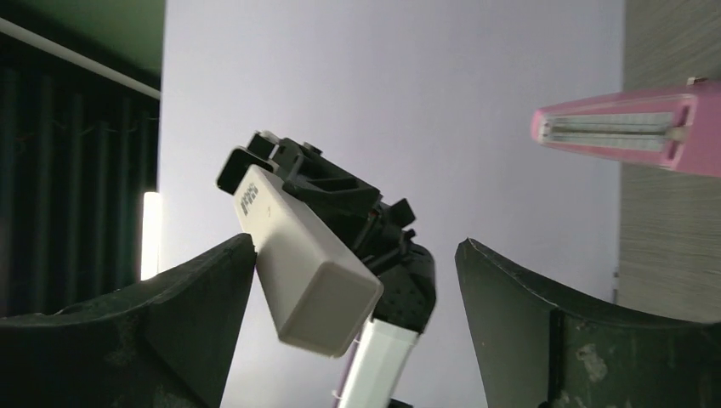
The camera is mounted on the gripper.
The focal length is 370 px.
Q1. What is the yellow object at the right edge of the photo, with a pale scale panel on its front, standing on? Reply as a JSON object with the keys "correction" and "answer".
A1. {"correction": "The object with the pale scale panel is pink, not yellow.", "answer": "It appears to be on a grey-brown surface."}

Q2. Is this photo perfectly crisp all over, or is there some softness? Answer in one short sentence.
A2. The photo is somewhat soft and grainy, with parts of the background out of focus.

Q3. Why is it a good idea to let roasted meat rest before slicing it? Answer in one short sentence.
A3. Resting helps the meat hold on to its juices when it is cut.

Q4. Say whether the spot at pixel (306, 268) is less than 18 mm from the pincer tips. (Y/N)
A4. N

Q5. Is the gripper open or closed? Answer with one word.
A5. Open

